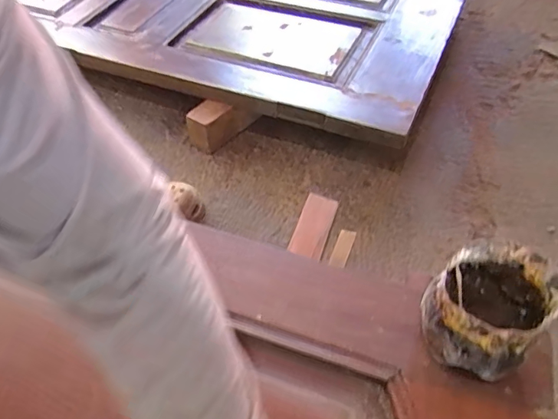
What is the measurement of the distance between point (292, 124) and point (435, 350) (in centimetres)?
64.5

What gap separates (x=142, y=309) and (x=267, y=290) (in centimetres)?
22.0

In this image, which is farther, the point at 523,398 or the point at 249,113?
the point at 249,113

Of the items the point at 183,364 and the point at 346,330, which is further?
the point at 346,330

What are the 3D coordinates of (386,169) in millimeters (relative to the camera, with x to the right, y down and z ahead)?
(221, -81, 994)

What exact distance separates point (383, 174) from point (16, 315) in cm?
74.2

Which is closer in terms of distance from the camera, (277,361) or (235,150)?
(277,361)

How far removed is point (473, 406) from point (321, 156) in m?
0.679

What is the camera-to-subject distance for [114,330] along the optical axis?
9.96 inches

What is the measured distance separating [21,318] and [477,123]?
1011mm

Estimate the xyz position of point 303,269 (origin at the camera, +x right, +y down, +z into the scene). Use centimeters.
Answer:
(2.5, 6.0, 47.7)

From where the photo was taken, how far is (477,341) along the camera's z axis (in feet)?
1.205

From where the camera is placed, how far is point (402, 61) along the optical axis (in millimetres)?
1079

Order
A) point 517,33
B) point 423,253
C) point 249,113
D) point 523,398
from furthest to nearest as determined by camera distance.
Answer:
point 517,33, point 249,113, point 423,253, point 523,398

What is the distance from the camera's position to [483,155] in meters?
1.047

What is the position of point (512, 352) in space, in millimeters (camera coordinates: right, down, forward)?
(177, 108, 371)

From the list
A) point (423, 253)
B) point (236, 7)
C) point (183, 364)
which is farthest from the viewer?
point (236, 7)

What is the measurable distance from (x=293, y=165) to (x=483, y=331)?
702 millimetres

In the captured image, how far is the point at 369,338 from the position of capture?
0.435 metres

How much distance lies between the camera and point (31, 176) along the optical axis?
206 mm

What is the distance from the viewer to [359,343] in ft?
1.417

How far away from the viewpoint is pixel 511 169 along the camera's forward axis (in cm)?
103.5

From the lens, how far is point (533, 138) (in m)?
1.096
